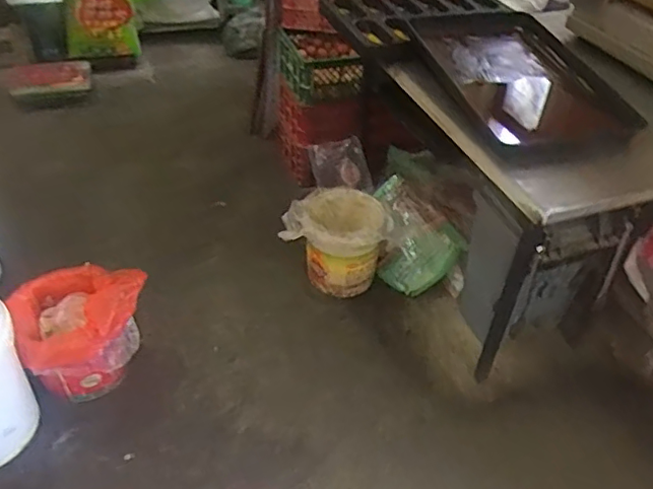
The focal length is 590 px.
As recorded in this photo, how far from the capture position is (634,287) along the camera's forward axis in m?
1.644

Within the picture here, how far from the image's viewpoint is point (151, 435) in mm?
1528

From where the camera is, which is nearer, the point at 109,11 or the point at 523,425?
the point at 523,425

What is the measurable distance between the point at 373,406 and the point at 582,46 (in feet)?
4.784

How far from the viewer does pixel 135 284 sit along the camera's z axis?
4.857 ft

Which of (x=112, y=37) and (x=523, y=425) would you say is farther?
(x=112, y=37)

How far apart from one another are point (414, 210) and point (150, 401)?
3.458 feet

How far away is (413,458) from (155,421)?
673 millimetres

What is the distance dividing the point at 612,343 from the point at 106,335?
1.469 meters

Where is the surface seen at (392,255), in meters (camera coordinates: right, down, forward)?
(0.224, 0.036, 1.965)

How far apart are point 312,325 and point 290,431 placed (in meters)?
0.427

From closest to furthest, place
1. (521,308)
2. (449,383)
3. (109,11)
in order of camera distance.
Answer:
(521,308), (449,383), (109,11)

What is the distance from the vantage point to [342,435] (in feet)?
5.000

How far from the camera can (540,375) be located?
178.9 centimetres

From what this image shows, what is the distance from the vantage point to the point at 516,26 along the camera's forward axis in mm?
1787

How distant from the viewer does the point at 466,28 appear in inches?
67.18

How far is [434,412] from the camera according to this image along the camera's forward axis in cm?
161.0

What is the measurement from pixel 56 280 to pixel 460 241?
4.029ft

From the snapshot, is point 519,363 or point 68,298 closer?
point 68,298

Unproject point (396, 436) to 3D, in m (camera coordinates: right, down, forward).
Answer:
(0.185, 0.505, 1.531)

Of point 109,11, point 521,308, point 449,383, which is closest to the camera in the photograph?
point 521,308

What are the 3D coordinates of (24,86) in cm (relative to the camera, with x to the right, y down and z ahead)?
(-124.1, -65.2, 252.2)

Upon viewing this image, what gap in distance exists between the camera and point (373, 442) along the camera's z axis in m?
1.515
